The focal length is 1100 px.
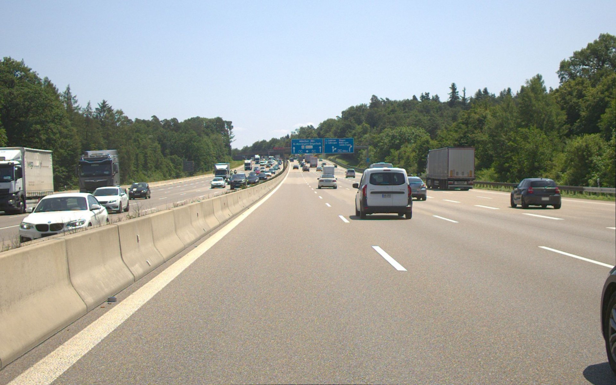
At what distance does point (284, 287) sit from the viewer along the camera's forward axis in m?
15.0

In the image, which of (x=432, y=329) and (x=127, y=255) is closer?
(x=432, y=329)

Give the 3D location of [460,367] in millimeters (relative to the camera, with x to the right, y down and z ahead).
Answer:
(1246, 1429, 8843)

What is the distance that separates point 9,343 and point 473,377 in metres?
3.66

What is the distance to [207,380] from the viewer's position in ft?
26.5

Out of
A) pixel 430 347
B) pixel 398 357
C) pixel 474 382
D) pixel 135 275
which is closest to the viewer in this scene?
pixel 474 382

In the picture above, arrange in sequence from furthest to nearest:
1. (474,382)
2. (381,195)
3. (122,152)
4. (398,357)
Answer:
(122,152) → (381,195) → (398,357) → (474,382)

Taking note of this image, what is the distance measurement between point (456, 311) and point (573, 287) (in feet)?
10.7

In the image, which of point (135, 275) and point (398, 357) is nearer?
point (398, 357)

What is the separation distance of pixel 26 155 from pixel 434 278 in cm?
5462

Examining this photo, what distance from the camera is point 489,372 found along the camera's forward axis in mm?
8535

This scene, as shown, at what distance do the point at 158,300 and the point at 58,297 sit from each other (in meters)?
2.58

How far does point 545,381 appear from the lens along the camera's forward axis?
8110 millimetres

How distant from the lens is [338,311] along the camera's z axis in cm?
1237

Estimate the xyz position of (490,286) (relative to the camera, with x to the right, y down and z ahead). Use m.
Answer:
(2.56, 1.34, 15.24)

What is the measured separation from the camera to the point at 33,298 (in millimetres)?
10117

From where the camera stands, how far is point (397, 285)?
1523cm

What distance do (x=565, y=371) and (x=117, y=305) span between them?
5891 millimetres

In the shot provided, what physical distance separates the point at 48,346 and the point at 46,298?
0.87 m

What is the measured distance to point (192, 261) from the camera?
18.9m

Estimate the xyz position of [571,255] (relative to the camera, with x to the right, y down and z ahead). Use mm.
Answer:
(5033, 1267, 20844)

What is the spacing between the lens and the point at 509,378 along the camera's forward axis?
27.2 feet

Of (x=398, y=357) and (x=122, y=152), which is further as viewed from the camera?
(x=122, y=152)
